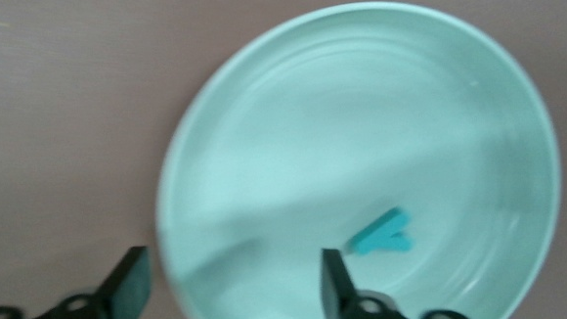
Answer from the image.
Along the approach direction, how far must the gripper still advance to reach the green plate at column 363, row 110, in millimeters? 39
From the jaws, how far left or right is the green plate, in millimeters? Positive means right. 63
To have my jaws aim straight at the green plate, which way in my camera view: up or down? up
